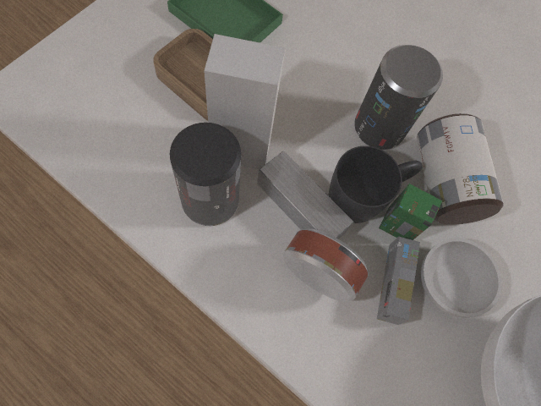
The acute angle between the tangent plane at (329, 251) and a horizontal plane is 6°.
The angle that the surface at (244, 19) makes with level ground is 0°.
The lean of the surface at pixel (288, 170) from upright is 90°.
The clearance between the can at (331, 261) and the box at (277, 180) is 0.006 m.
